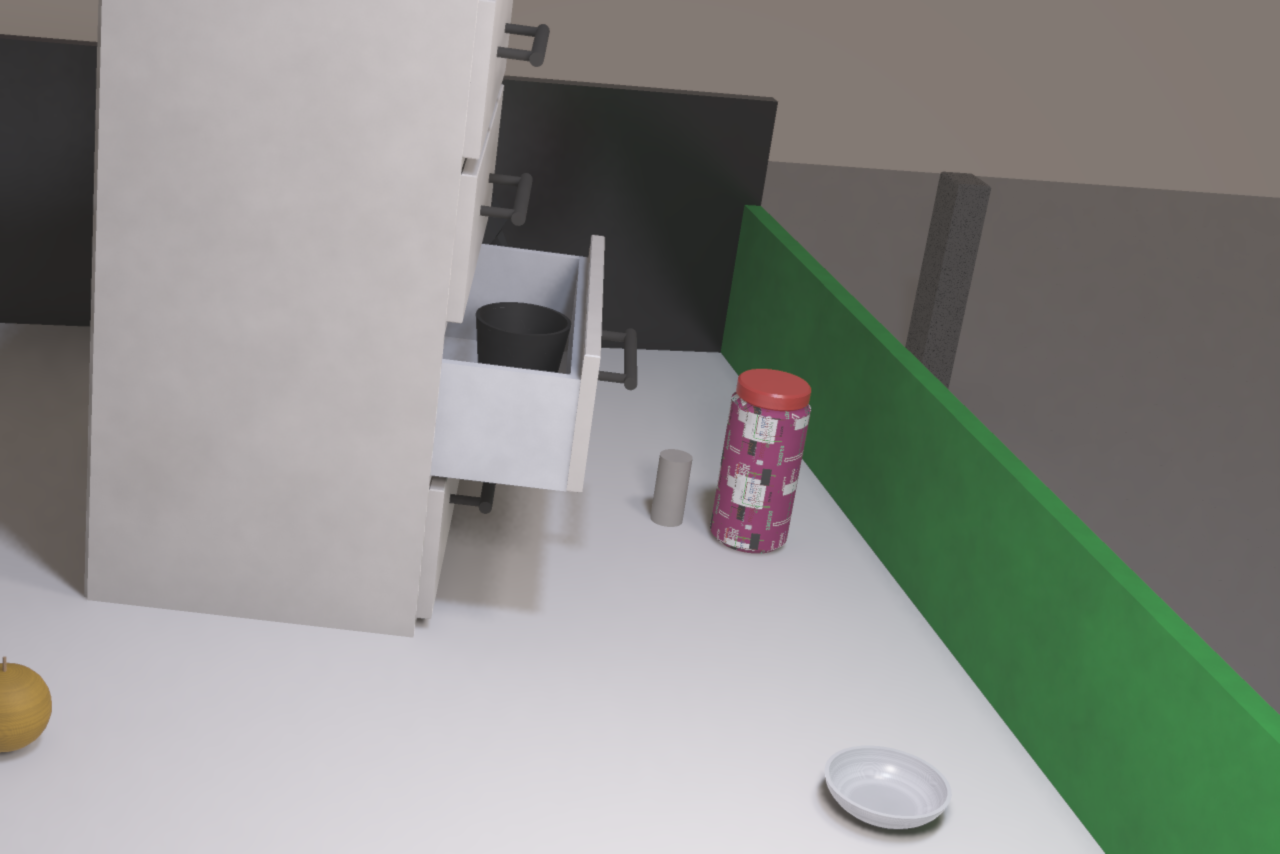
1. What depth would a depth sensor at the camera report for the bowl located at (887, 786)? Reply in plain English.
From where the picture was taken, the bowl located at (887, 786) is about 132 centimeters away.
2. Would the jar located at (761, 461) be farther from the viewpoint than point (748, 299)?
No.
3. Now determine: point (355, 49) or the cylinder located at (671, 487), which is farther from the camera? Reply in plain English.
For point (355, 49) versus the cylinder located at (671, 487), the deeper object is the cylinder located at (671, 487).
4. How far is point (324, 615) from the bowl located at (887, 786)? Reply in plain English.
As the crow flies, point (324, 615) to the bowl located at (887, 786) is 45 centimeters.
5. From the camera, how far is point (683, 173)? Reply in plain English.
The estimated depth of point (683, 173) from the camera is 203 centimeters.
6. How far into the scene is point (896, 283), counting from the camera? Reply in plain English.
Along the camera's viewing axis, point (896, 283) is 514 centimeters out.
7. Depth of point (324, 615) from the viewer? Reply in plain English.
The distance between the lens and point (324, 615) is 142 centimeters.
